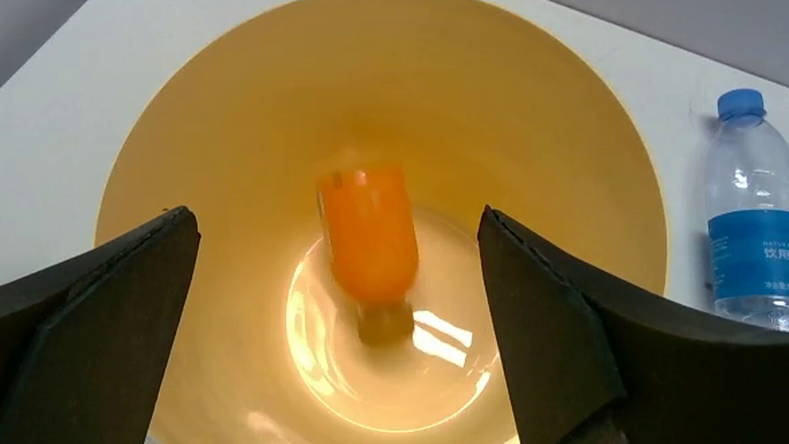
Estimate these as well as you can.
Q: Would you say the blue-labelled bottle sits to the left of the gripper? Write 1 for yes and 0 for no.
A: 0
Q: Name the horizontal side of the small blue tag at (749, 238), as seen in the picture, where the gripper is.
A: left
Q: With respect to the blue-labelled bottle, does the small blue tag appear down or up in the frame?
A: down
